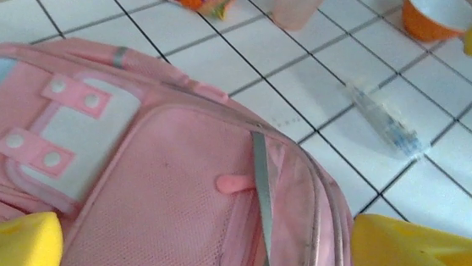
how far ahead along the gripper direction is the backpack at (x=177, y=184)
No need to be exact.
5 in

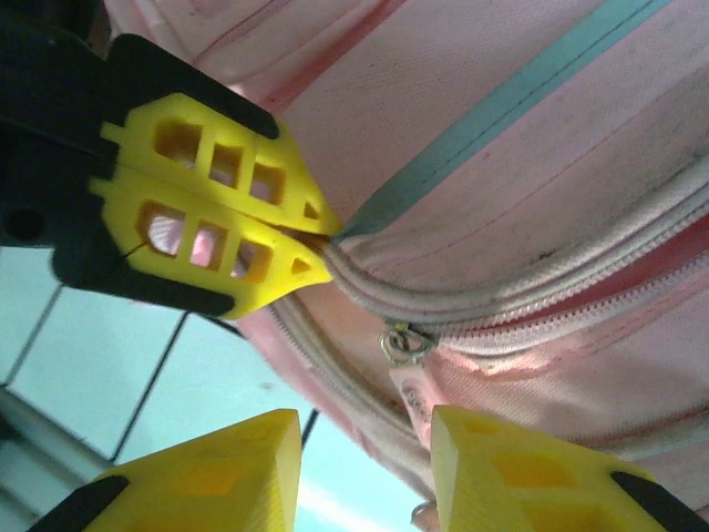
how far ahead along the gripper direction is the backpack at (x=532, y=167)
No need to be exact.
2 in

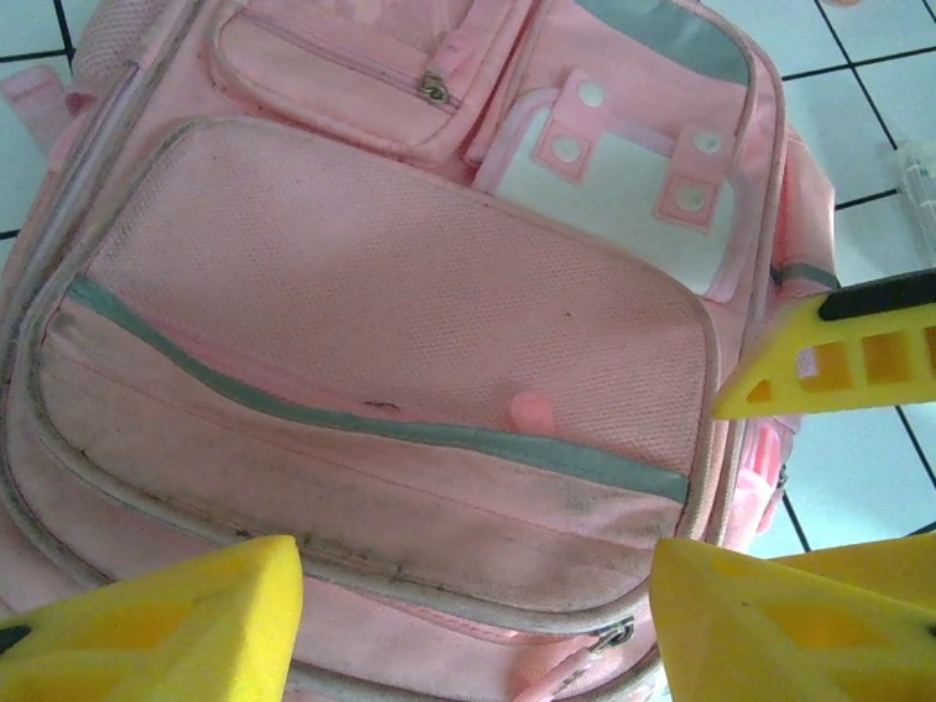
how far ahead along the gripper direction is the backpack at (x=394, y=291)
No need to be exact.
5 in

